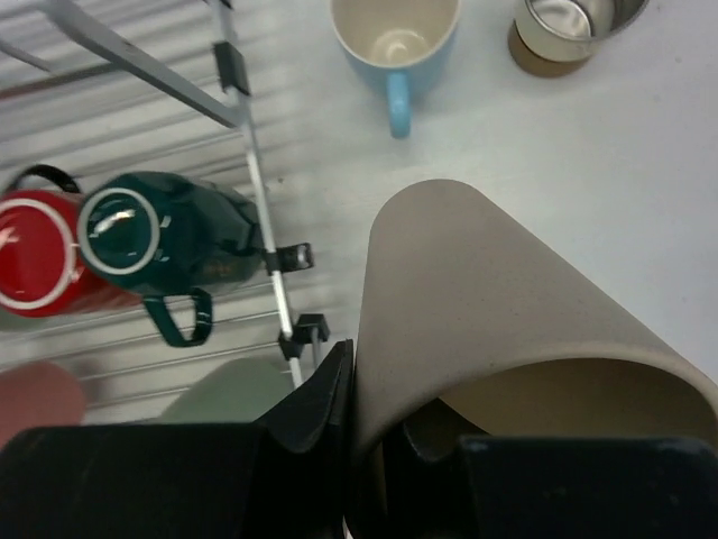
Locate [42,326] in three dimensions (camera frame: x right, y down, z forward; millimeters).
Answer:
(-313, 48, 418)

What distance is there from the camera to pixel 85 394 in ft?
1.376

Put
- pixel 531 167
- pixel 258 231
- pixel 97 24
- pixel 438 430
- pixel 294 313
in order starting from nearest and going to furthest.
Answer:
pixel 438 430 → pixel 97 24 → pixel 258 231 → pixel 531 167 → pixel 294 313

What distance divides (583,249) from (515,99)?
0.134 metres

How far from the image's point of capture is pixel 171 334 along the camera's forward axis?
28.4cm

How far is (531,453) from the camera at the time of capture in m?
0.032

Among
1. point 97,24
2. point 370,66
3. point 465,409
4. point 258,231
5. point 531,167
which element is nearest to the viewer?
point 465,409

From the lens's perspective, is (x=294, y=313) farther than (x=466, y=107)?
Yes

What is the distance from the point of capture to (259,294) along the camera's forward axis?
0.392 m

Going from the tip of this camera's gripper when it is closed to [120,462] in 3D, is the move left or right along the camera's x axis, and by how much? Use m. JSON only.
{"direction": "left", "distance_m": 0.017}

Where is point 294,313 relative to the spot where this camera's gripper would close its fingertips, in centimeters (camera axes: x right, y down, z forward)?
(-6.3, 1.5, 24.1)

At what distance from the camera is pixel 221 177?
387mm

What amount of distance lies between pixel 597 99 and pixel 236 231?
296 millimetres

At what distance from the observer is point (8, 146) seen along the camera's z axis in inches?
16.11

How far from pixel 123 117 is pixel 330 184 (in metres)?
0.200

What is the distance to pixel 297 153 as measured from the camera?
1.237ft

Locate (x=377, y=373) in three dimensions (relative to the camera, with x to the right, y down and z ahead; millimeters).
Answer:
(2, 20, 92)

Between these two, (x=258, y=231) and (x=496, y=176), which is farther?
(x=496, y=176)

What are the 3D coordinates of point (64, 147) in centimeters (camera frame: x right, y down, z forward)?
(-28.1, -11.9, 40.3)

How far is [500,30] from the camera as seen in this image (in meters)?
0.350

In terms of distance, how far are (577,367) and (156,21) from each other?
0.434m

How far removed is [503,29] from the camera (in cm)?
35.0

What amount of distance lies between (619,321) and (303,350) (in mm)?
286

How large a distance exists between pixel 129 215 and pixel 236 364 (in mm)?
149

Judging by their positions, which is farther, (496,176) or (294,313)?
(294,313)

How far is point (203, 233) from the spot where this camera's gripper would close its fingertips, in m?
0.147

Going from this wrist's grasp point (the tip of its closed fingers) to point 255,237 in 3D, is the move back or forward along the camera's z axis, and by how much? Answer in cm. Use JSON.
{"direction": "forward", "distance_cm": 17.3}
